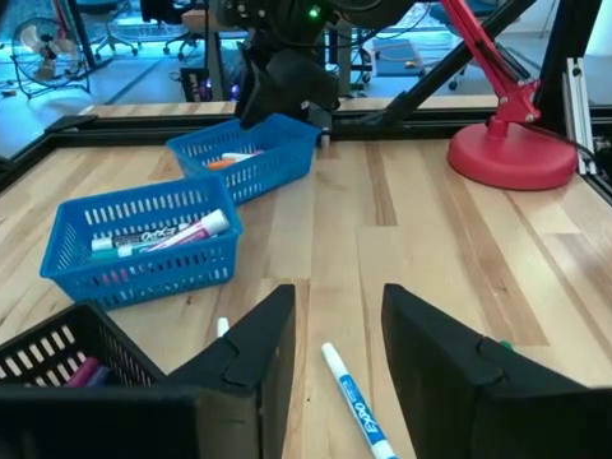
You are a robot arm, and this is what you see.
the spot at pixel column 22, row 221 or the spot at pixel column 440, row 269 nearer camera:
The spot at pixel column 440, row 269
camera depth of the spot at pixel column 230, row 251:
0.343 m
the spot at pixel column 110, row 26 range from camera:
4.518 m
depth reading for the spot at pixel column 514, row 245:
0.392 m
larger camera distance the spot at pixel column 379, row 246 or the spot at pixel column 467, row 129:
The spot at pixel column 467, row 129
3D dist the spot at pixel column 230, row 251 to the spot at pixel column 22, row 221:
0.288 m
